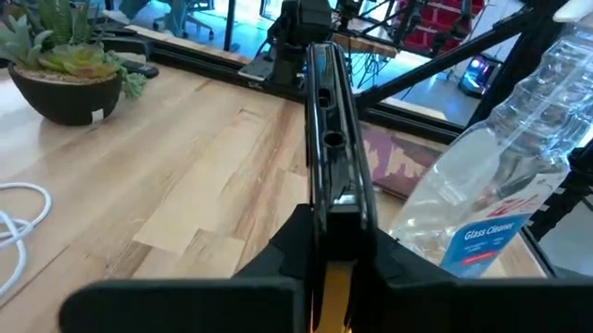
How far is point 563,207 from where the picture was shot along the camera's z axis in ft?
1.86

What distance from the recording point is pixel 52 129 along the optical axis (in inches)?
13.55

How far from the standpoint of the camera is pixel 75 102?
329mm

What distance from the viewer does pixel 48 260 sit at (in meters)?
0.22

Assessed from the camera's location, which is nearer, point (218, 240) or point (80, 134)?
point (218, 240)

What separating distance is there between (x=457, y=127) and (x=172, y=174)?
19.64 inches

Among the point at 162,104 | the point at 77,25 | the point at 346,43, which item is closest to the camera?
the point at 77,25

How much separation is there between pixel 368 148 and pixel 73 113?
14.78 inches

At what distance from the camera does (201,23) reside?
3380 millimetres

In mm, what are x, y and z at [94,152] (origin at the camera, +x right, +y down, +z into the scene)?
(-226, -20, 329)

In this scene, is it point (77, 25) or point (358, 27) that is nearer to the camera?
point (77, 25)

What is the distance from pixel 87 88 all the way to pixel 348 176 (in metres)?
0.36

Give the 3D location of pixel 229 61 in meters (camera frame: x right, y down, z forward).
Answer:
(-0.140, -0.220, 0.603)

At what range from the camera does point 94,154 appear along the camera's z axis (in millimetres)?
325

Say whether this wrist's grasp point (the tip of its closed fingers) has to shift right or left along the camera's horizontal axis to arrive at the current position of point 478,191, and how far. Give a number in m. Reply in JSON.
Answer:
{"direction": "right", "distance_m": 0.124}

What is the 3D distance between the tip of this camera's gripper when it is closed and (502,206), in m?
0.18

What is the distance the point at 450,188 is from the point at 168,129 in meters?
0.34

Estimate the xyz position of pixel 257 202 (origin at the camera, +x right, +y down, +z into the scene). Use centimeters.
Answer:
(-4.5, 3.4, 32.3)

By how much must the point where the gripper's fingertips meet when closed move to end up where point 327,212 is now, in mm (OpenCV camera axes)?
(-3, -9, -39)

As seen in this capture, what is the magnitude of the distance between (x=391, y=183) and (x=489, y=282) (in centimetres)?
36.1

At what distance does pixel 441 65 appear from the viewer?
0.48 meters

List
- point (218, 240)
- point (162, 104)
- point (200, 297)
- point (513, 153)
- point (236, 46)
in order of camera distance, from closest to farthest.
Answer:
point (200, 297)
point (513, 153)
point (218, 240)
point (162, 104)
point (236, 46)

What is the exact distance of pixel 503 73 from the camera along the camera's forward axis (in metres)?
0.48

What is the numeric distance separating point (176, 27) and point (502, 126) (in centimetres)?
363.8

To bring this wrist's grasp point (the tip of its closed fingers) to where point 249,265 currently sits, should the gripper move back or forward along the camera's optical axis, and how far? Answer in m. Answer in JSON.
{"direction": "back", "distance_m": 0.045}

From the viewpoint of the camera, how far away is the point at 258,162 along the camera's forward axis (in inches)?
15.05

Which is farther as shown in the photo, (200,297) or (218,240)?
(218,240)
